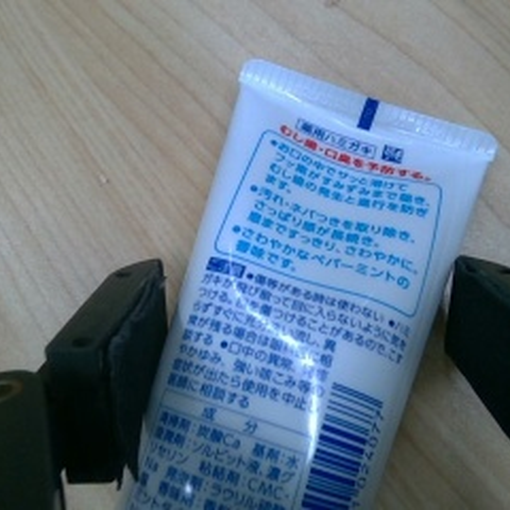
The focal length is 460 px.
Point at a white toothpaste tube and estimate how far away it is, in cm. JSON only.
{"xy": [349, 177], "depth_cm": 10.1}
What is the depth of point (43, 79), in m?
0.117
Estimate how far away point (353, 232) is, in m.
0.093
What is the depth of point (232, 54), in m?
0.117
